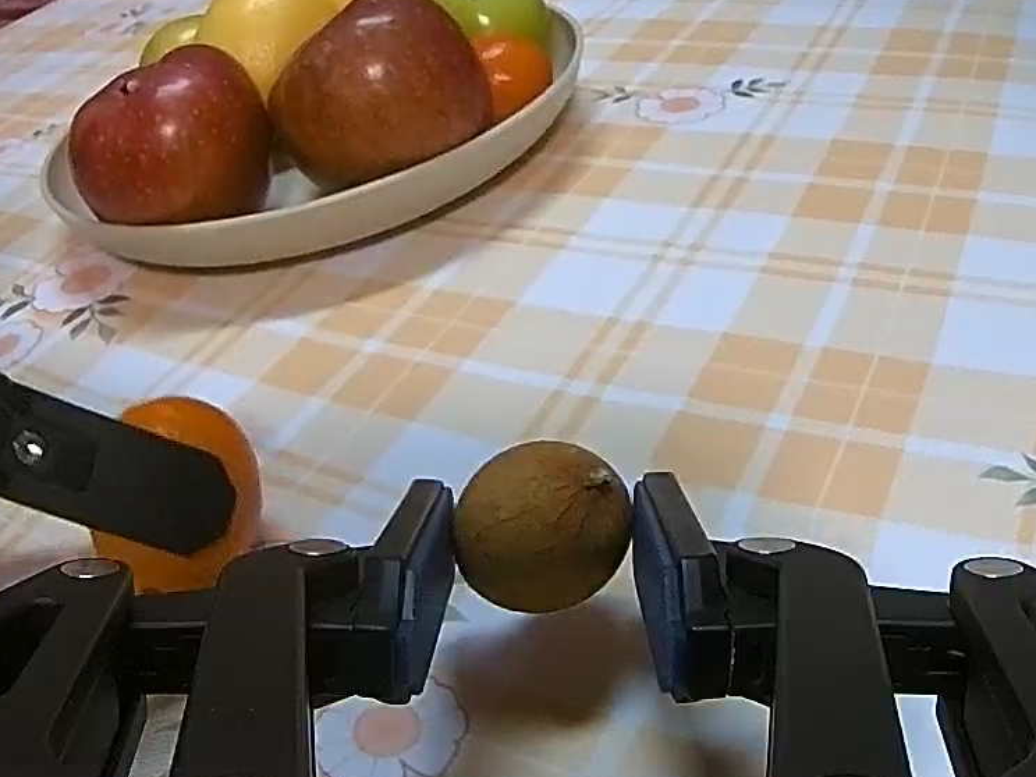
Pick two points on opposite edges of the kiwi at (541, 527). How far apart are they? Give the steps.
True span ~ 2.4 cm
Endpoints: (536, 613), (547, 440)
Span in pixels = sqrt((547 - 536)**2 + (613 - 440)**2) = 173 px
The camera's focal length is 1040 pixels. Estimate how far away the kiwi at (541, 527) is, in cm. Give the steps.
Distance from the camera = focal length * true span / span in pixels = 1040 * 2.4 / 173 = 14.4 cm
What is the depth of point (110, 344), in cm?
28.3
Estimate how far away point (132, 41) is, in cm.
55.9
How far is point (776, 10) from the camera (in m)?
0.425
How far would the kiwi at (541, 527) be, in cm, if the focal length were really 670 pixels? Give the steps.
Distance from the camera = focal length * true span / span in pixels = 670 * 2.4 / 173 = 9.3 cm
